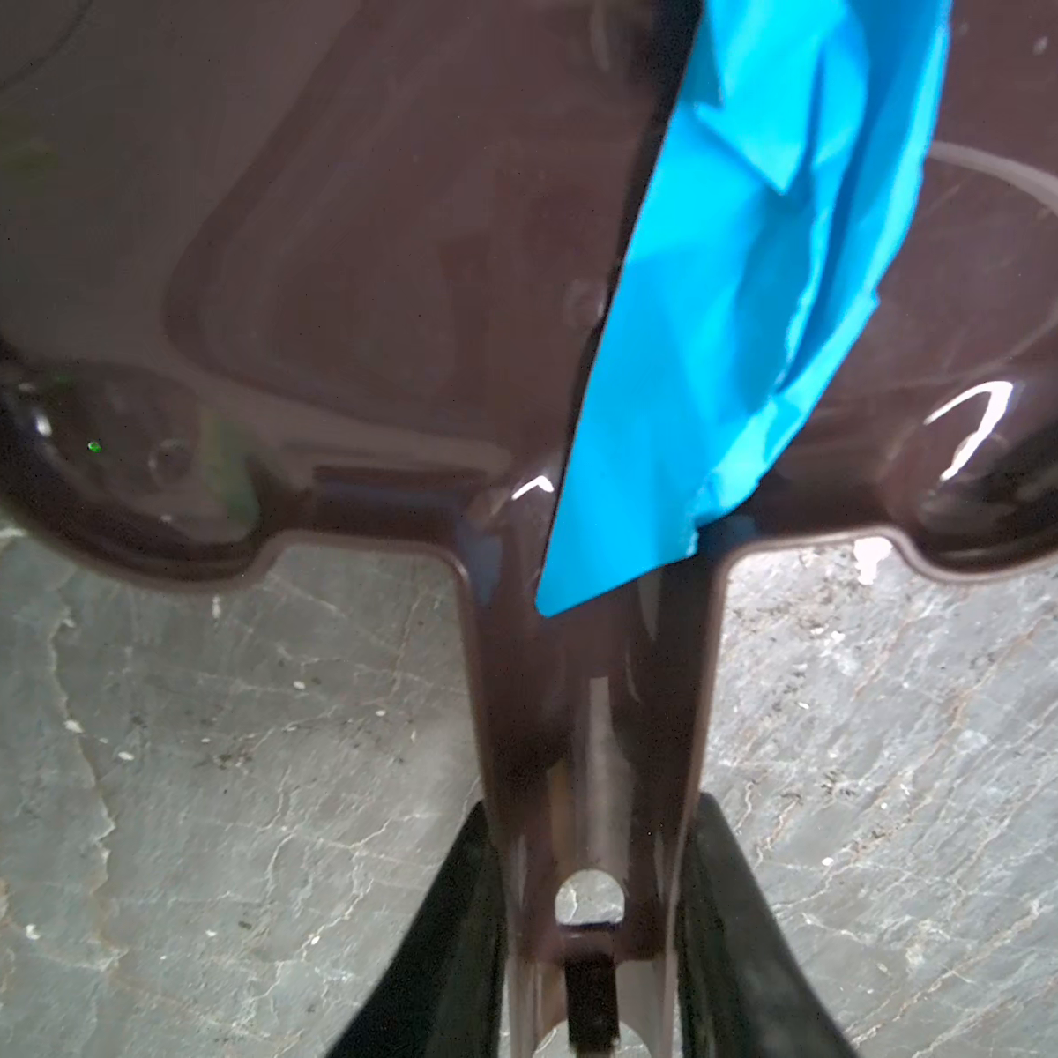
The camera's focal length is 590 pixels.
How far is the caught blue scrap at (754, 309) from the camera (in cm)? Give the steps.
Physical size ~ 2.7 cm
Edges: (622, 268), (855, 341)
Size in the image = sqrt((855 - 622)**2 + (341 - 268)**2) = 244 px
Depth = focal length * physical size / size in the image = 590 * 2.7 / 244 = 6.5 cm
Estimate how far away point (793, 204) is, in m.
0.061
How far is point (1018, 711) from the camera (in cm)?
11.8
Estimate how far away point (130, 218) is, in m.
0.068
